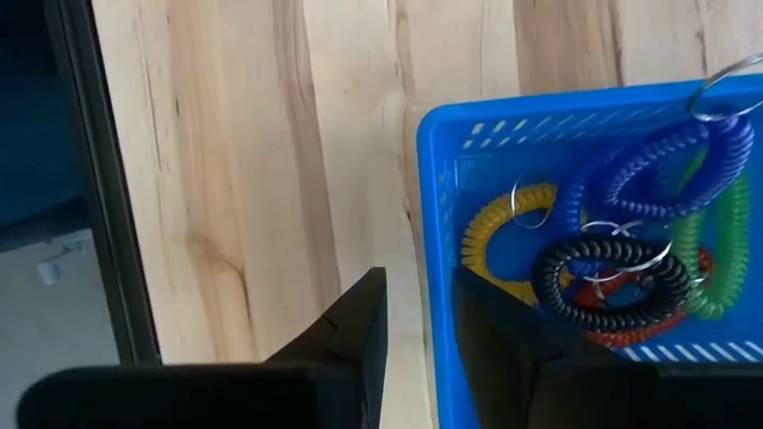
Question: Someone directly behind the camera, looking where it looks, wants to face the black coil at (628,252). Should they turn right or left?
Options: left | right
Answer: right

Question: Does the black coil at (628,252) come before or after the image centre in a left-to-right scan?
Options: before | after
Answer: after

